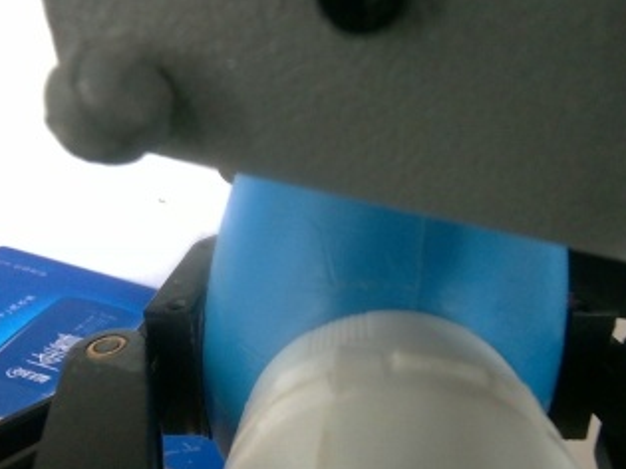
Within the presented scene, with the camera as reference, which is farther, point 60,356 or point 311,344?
point 60,356

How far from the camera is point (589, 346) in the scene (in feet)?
0.25

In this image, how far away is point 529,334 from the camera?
6.9 centimetres

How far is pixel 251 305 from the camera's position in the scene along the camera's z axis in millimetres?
70

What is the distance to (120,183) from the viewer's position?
13.25 inches

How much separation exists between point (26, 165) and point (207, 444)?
0.26m

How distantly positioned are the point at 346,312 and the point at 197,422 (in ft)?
0.13

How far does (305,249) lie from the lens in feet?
0.22

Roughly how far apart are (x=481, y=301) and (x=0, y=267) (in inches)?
14.78

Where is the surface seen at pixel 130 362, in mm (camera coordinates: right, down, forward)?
(-28, 20, 67)

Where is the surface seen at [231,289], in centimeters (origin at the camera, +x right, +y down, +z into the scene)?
(-1.4, 0.9, 7.3)

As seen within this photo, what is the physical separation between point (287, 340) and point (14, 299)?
0.31 metres

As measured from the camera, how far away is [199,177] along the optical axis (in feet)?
1.08

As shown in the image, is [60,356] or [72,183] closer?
[60,356]

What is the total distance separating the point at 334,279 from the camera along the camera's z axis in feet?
0.21

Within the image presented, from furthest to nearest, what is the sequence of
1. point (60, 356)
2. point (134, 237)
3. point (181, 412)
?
point (134, 237) → point (60, 356) → point (181, 412)

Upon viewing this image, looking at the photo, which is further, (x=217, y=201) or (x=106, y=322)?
(x=217, y=201)

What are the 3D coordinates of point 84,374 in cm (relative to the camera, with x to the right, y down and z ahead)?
(-3.4, 2.1, 6.4)

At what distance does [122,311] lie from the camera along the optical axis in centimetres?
31.7

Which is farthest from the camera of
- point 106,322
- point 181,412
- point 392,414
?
point 106,322

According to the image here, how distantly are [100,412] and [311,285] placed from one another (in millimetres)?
33

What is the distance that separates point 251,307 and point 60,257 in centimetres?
35.4

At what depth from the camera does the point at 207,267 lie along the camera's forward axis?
0.301 ft
